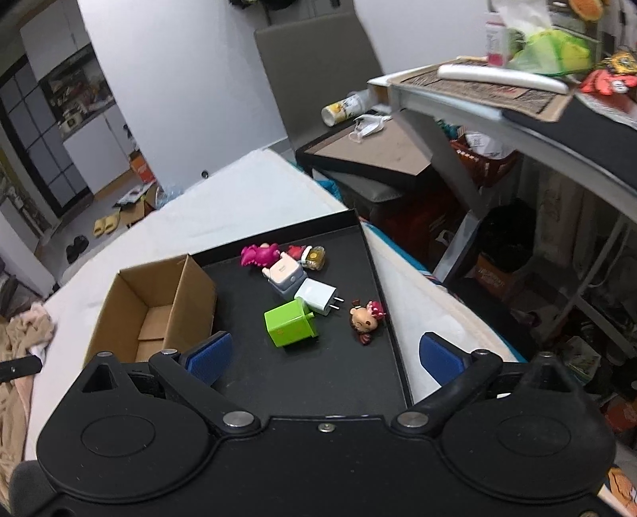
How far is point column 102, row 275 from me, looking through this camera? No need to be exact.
60 cm

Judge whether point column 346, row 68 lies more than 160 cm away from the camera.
no

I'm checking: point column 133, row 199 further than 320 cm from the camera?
no

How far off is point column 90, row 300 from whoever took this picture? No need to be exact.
55 cm

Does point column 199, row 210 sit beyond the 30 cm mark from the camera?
yes

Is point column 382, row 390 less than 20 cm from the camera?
no

